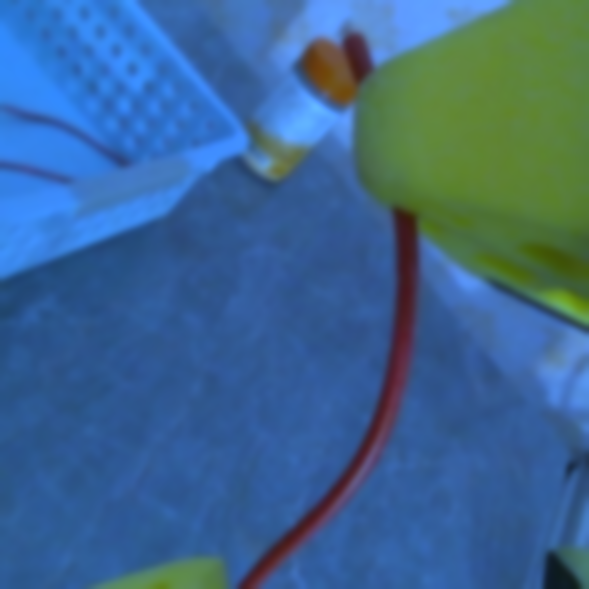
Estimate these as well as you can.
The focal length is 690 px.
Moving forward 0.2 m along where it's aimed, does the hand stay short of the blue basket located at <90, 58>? yes
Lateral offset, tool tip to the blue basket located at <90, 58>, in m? 0.19 m to the left
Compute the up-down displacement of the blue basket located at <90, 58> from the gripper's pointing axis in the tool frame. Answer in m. 0.04 m up
